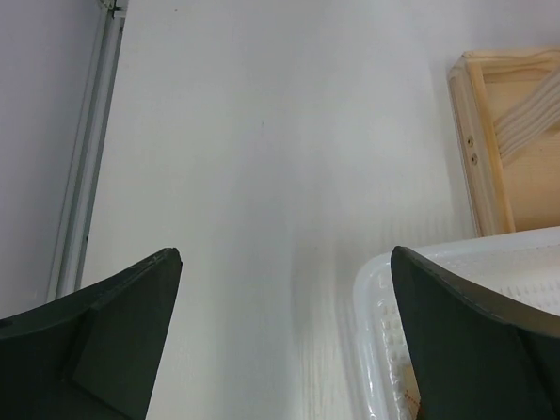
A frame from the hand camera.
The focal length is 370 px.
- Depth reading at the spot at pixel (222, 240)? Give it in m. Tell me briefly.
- Depth: 0.429 m.
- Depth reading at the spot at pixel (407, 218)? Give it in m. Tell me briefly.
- Depth: 0.431 m.
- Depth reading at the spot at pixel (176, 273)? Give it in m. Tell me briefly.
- Depth: 0.145 m.
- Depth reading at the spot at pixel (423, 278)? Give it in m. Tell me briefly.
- Depth: 0.114 m.
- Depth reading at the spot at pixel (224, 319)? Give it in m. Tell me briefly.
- Depth: 0.408 m.
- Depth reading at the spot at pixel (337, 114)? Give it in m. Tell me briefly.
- Depth: 0.466 m.
